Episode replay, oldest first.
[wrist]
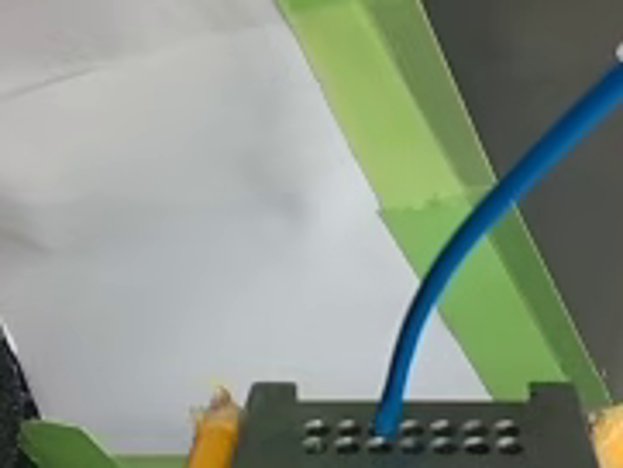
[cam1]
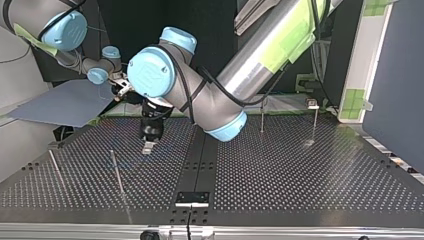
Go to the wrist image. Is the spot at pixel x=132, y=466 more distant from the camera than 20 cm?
Yes.
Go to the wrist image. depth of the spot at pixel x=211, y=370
42.6 cm.
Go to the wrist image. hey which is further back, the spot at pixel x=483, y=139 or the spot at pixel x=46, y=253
The spot at pixel x=46, y=253.
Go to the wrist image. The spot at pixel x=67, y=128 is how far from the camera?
36.2 cm.
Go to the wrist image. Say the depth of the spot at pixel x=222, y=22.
29.1 cm.
